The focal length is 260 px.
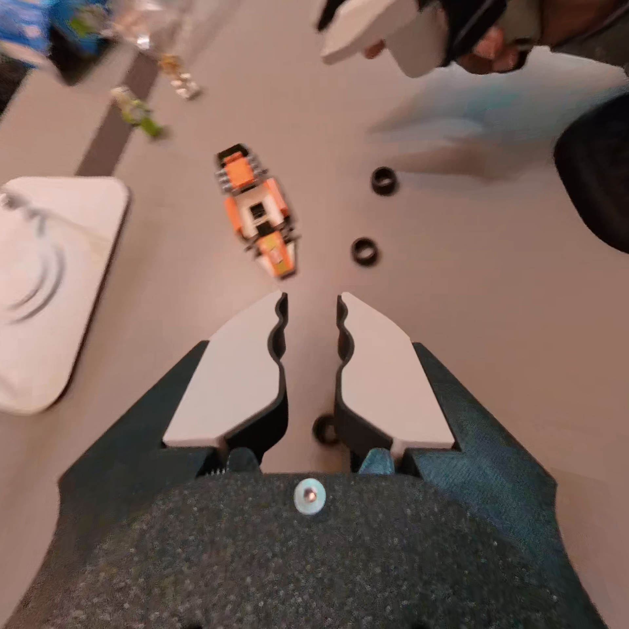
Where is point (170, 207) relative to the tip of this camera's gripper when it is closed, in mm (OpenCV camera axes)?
(-136, -92, 108)

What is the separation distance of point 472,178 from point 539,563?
9.61 inches

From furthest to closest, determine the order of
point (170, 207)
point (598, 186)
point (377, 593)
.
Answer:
1. point (170, 207)
2. point (598, 186)
3. point (377, 593)

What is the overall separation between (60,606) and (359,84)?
1.143 feet

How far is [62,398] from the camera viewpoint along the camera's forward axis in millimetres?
221

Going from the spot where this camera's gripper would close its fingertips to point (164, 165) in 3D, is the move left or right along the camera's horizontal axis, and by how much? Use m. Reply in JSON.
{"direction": "left", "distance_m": 0.149}

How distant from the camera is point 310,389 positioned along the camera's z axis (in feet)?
0.635

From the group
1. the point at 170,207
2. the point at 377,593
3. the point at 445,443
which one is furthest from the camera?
the point at 170,207

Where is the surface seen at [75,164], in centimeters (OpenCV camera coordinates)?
(-25.7, -16.2, 28.4)

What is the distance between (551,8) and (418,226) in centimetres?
13.8

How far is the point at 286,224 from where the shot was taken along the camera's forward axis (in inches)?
8.51

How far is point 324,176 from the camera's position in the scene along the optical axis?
0.235 m

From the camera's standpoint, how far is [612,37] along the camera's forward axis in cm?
15.5

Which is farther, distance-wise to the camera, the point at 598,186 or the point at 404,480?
the point at 598,186

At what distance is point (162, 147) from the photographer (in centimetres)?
27.1

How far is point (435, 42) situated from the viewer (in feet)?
0.512

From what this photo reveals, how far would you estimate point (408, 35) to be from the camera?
6.02 inches

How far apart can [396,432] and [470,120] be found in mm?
277

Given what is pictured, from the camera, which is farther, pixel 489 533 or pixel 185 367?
pixel 185 367

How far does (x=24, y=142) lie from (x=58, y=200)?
0.116m

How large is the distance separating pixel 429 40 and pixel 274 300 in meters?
0.181

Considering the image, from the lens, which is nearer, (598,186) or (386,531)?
(386,531)

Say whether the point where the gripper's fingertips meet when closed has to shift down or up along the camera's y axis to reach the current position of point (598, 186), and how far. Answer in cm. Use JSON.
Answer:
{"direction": "up", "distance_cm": 7.8}

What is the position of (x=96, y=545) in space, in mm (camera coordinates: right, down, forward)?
(-37, 40, 45)

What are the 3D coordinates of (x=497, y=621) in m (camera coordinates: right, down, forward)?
(0.025, 0.043, 0.037)

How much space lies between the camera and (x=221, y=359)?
0.279ft

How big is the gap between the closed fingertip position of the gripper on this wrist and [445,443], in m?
0.096
